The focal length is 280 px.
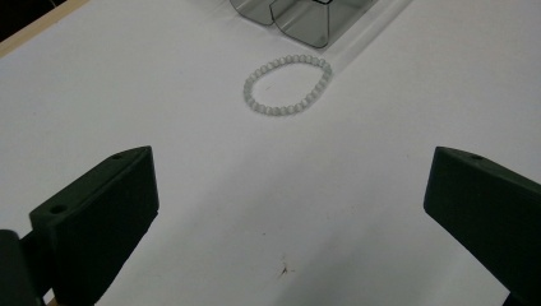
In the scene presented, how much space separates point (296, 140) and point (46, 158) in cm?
21.2

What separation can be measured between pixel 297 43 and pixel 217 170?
132 millimetres

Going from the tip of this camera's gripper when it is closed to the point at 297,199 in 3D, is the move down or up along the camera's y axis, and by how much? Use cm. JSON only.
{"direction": "down", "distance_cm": 2.2}

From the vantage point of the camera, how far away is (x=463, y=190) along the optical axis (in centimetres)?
7.8

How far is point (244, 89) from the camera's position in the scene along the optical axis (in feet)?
0.741

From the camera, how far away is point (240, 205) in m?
0.177

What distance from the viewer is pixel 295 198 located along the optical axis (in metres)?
0.172

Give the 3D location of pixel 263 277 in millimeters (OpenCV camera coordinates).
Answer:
(-3, 69, 153)

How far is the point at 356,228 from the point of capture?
15.6 centimetres

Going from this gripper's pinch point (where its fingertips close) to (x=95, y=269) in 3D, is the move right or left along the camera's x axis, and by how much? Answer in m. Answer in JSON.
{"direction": "left", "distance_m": 0.051}

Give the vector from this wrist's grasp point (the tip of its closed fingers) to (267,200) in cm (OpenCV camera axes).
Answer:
(-1.2, 2.4, 6.2)

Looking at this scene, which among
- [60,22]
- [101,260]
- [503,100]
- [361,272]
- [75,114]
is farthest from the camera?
[60,22]

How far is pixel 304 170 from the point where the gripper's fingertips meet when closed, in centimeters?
6.9

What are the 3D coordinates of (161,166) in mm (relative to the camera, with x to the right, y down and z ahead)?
(-80, 10, 204)

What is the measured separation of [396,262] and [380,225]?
0.066 feet

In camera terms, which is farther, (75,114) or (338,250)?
(75,114)

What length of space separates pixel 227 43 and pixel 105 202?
22.3 centimetres

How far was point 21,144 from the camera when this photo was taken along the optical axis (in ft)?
0.812

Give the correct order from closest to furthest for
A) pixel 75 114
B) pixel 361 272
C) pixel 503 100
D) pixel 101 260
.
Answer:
pixel 101 260 < pixel 361 272 < pixel 503 100 < pixel 75 114

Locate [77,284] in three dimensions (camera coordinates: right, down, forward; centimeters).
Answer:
(-4.2, 2.9, 6.0)

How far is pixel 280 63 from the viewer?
231 millimetres

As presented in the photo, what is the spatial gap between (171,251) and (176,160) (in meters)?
0.066

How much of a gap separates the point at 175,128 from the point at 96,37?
190 millimetres

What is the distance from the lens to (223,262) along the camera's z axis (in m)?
0.162

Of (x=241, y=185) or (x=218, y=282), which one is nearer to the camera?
(x=218, y=282)

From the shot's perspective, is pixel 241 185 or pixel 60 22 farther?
pixel 60 22

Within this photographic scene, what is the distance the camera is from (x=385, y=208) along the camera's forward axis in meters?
0.158
